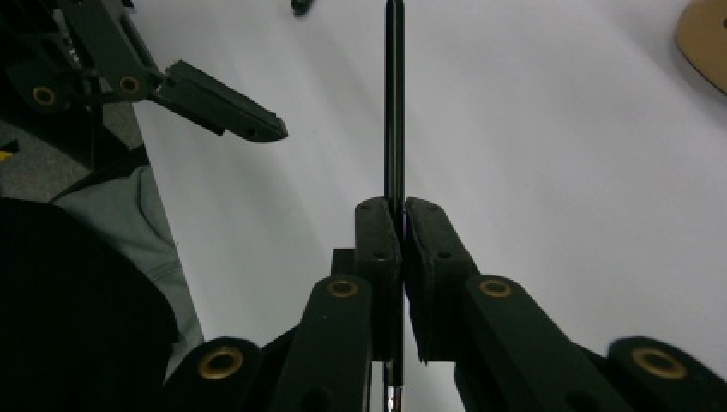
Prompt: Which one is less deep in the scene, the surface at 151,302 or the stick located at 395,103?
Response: Should be the stick located at 395,103.

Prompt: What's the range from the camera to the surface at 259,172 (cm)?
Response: 22.8 cm from the camera.

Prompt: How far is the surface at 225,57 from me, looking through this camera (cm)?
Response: Its depth is about 25.7 cm.

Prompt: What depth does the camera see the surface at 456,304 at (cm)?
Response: Roughly 7.7 cm.

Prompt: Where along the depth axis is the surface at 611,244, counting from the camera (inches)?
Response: It's about 7.3 in away.

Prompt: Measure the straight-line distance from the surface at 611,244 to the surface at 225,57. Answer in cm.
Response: Just about 26.1 cm.

